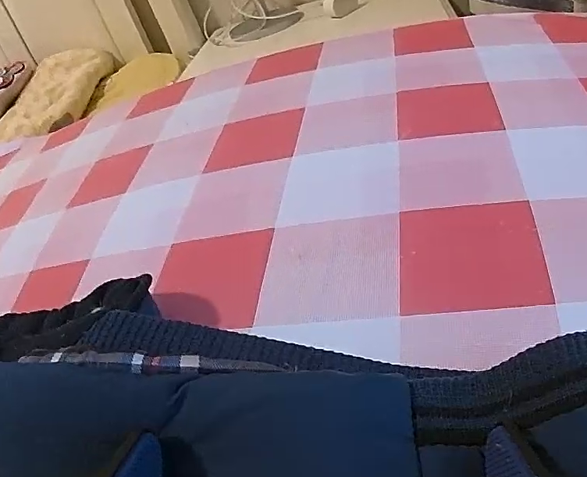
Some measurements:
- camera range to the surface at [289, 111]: 31 cm.
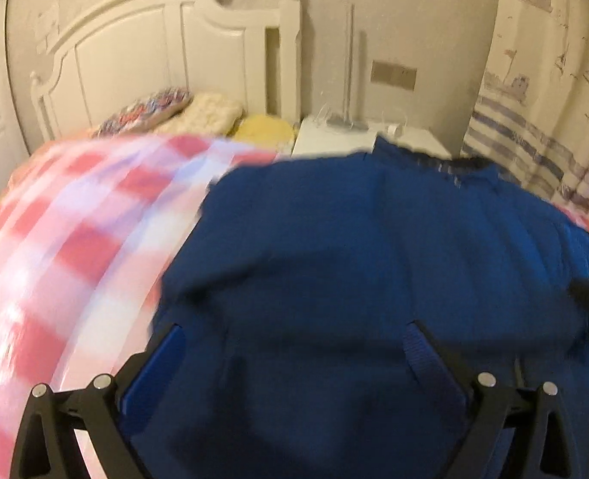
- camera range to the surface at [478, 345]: 12 cm.
